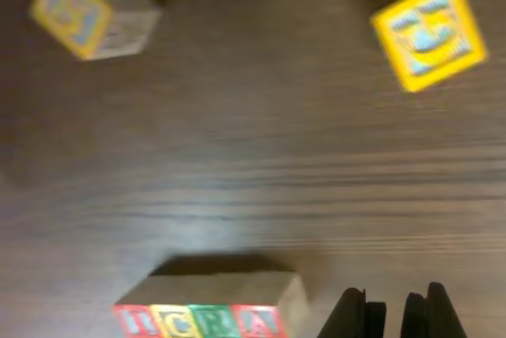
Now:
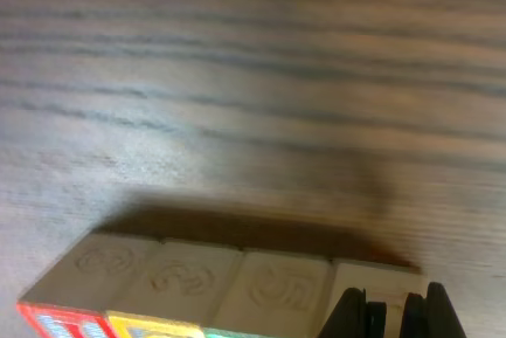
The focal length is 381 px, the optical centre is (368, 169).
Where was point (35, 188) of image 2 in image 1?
[125, 254]
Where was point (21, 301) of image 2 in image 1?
[116, 305]
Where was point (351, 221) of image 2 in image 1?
[259, 253]
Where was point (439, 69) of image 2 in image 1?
[268, 180]
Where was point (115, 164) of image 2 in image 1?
[158, 237]
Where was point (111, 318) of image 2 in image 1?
[152, 307]
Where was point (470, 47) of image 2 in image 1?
[275, 171]
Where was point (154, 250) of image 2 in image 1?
[175, 280]
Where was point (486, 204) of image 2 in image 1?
[310, 236]
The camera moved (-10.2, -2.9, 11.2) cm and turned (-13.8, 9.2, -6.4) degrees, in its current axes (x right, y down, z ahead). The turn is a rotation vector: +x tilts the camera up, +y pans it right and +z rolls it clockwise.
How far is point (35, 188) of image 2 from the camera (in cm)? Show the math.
Same point in image 1: (125, 254)
Lens distortion: small
With the camera's turn undone = (125, 254) rotated by (13.8, -9.2, 6.4) degrees = (30, 132)
Disparity in y = 132 - 188 = -56 px
Pixels from centre = 132 - 169 = -37 px
Depth = (focal length * move down - pixels from centre * move ahead) / disparity = (381 * (-2.9) - (-37) * 11.2) / (-56) = (-1104.9 - (-414.4)) / (-56) = -690.5 / (-56) = 12.3 cm
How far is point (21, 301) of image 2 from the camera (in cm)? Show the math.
Same point in image 1: (116, 305)
Lens distortion: small
With the camera's turn undone = (116, 305) rotated by (13.8, -9.2, 6.4) degrees = (23, 185)
Disparity in y = 185 - 301 = -116 px
Pixels from centre = 185 - 169 = 16 px
Depth = (focal length * move down - pixels from centre * move ahead) / disparity = (381 * (-2.9) - 16 * 11.2) / (-116) = (-1104.9 - 179.2) / (-116) = -1284.1 / (-116) = 11.1 cm
